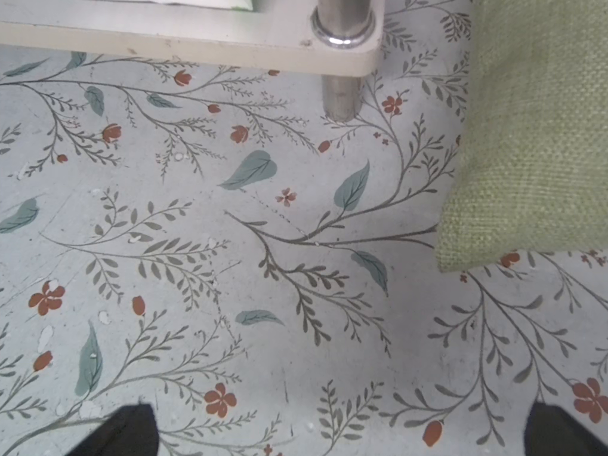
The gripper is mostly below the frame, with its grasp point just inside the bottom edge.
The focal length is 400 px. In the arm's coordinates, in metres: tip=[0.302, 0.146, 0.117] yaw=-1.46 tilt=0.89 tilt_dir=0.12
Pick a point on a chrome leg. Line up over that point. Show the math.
Chrome leg: at (342, 96)
Spot straight below the gripper: (344, 416)
Offset right in the image: about -0.001 m
Offset up in the image: about 0.155 m
Image right, in the arm's axes = (cos(yaw), sin(yaw)) = (cos(-1.46), sin(-1.46)) = (0.111, -0.994)
Image up, in the arm's axes = (-sin(yaw), cos(yaw)) = (0.994, 0.111)
Move = offset right * image right + offset up * image up = -0.001 * (0.111, -0.994) + 0.155 * (0.994, 0.111) = (0.154, 0.018) m
New position = tip + move = (0.302, 0.146) + (0.154, 0.018) = (0.456, 0.164) m
Distance to move = sqrt(0.154^2 + 0.018^2) = 0.155 m
Lined up before moving (within 0.02 m)? 0.155 >= 0.02, so no
